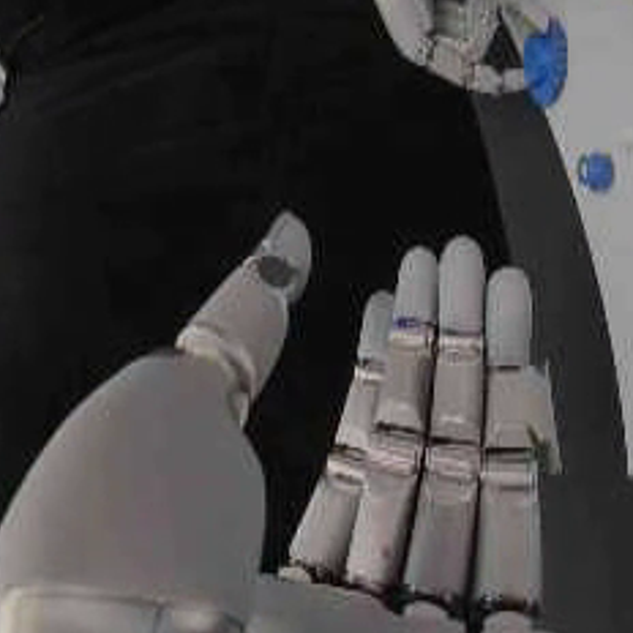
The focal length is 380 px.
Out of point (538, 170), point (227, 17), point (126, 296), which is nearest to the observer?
point (538, 170)

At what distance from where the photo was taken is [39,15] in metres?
1.104

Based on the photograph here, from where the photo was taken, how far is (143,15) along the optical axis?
1190 millimetres

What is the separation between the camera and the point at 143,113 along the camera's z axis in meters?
0.945

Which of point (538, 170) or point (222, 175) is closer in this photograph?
point (538, 170)

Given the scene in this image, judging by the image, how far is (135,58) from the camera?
107.3 cm

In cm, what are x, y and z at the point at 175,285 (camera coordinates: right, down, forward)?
(-28.0, -5.5, 71.3)

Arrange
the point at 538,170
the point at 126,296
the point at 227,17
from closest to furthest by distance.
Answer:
the point at 538,170
the point at 126,296
the point at 227,17

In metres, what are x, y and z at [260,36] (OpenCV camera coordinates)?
(-0.145, -0.659, 0.978)

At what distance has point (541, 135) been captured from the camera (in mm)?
337

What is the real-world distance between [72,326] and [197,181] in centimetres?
39.0

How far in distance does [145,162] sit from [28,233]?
40.1 centimetres

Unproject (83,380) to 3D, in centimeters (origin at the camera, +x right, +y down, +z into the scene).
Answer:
(-48.0, 9.8, 66.4)

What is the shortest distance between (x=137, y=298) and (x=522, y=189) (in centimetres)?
69.2

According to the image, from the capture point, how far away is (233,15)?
105.7 centimetres

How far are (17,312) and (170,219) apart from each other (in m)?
0.465

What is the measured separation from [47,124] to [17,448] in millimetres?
940

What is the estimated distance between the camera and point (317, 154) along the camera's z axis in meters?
0.765

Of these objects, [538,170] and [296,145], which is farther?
[296,145]

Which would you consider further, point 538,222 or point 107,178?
point 107,178

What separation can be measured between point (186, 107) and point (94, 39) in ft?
2.535

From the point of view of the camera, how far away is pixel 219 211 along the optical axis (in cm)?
76.2

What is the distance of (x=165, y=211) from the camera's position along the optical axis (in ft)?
2.591
